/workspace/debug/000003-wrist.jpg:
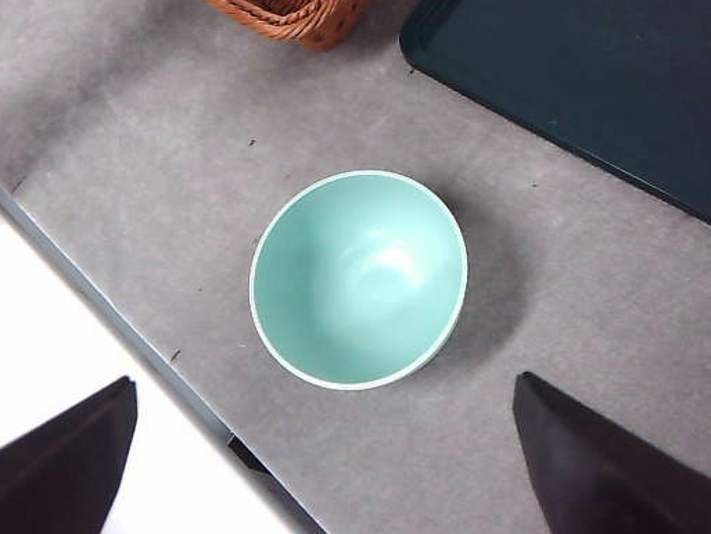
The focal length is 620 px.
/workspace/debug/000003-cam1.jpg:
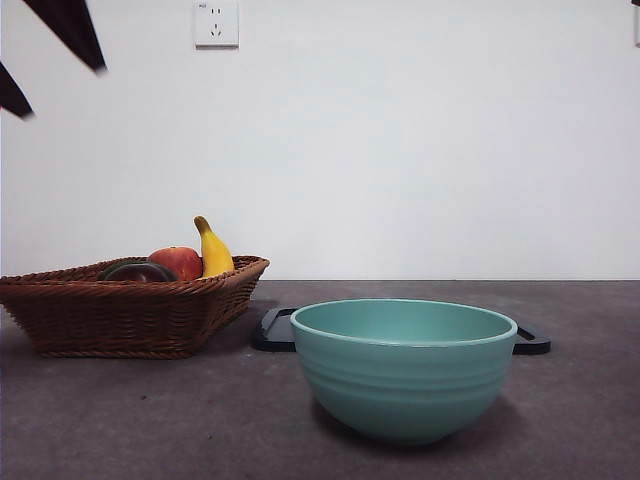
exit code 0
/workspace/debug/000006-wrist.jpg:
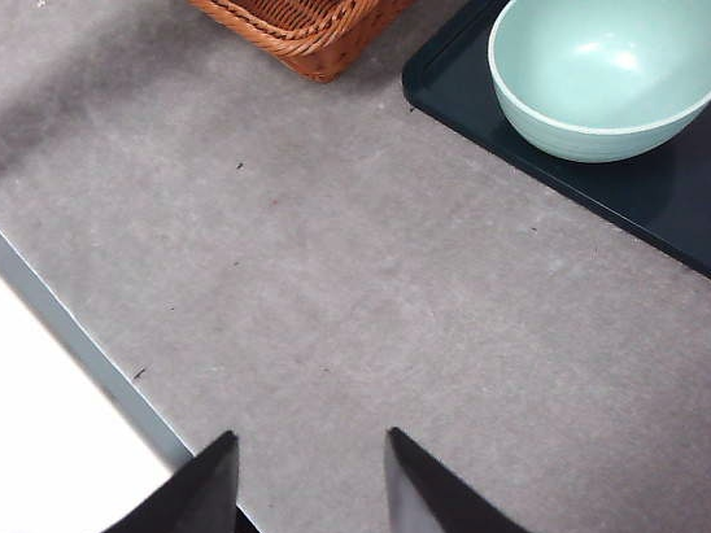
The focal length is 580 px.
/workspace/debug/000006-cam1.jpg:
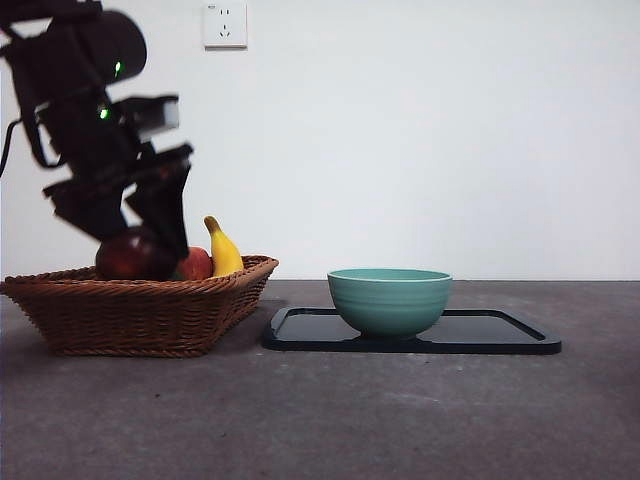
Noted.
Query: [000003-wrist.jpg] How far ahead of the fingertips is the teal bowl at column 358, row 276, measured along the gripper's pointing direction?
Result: 24.0 cm
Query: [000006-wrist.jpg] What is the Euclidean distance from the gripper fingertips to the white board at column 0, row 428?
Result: 30.5 cm
